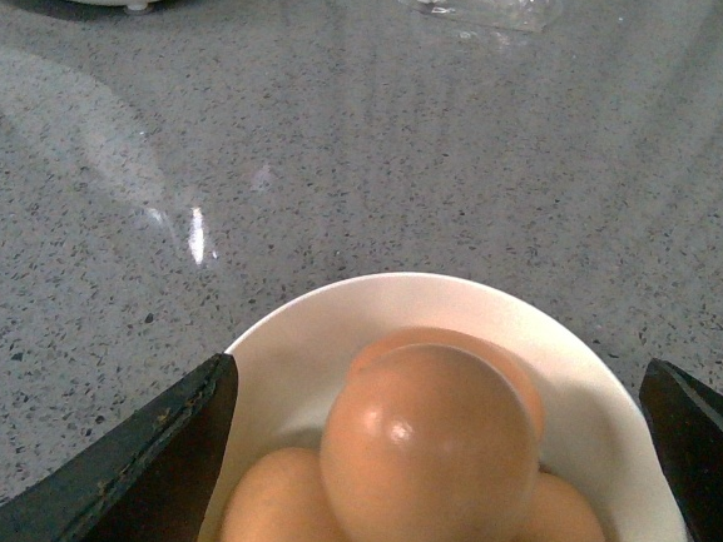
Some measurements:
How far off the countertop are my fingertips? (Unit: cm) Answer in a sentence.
To bring its tips level with the countertop, the hand must descend 7.1 cm.
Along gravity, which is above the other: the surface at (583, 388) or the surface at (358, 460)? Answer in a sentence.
The one that's higher is the surface at (358, 460).
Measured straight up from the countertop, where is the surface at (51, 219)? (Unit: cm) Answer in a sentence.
Relative to the countertop, the height of the surface at (51, 219) is 0.0 cm.
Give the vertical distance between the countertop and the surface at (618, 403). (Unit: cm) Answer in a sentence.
Measured up from the countertop, the surface at (618, 403) is at 4.7 cm.
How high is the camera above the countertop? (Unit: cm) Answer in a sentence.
The lens's height over the countertop is 16.2 cm.
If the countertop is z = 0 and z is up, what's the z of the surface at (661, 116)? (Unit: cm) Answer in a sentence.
Measured up from the countertop, the surface at (661, 116) is at 0.0 cm.
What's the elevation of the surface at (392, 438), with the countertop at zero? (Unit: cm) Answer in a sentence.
Measured up from the countertop, the surface at (392, 438) is at 7.8 cm.
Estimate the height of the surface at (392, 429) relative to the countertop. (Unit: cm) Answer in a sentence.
Measured up from the countertop, the surface at (392, 429) is at 7.9 cm.
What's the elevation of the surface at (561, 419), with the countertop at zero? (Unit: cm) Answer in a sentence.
Measured up from the countertop, the surface at (561, 419) is at 3.3 cm.
